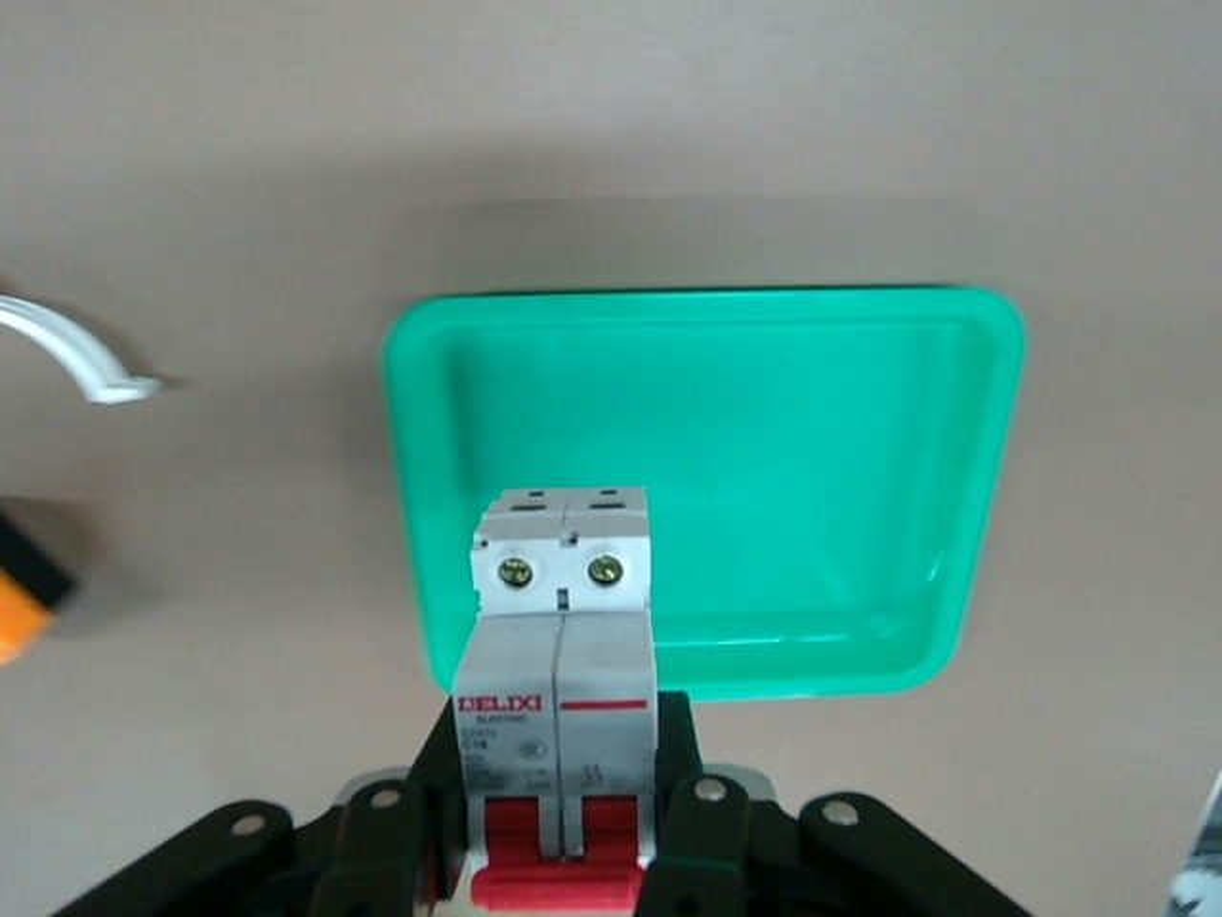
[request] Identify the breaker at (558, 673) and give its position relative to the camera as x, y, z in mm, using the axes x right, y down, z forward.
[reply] [-10, 37, 129]
